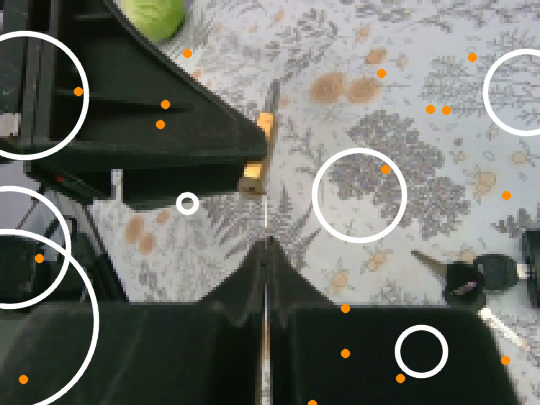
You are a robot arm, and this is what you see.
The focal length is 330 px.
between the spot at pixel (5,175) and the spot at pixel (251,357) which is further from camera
the spot at pixel (5,175)
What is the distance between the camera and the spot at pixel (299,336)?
3.3 cm
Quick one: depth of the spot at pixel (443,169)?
25.5 cm
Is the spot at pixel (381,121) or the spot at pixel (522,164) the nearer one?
the spot at pixel (522,164)
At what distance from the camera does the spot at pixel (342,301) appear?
26.4 cm
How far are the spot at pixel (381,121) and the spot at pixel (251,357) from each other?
28.4 cm
